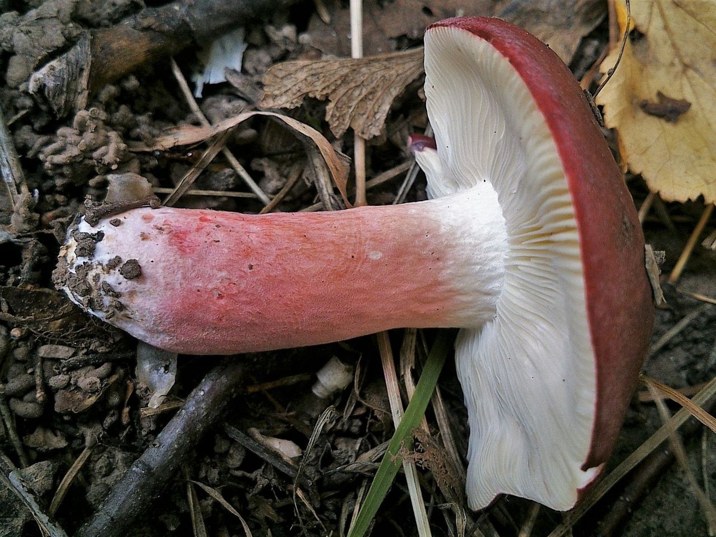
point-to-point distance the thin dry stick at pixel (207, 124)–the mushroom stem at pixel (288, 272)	4 cm
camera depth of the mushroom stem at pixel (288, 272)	9 cm
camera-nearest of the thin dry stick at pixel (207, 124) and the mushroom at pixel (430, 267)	the mushroom
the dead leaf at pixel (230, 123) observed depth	11 cm
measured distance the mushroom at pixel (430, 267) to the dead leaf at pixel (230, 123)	5 cm
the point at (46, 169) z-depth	10 cm
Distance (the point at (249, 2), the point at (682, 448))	12 cm
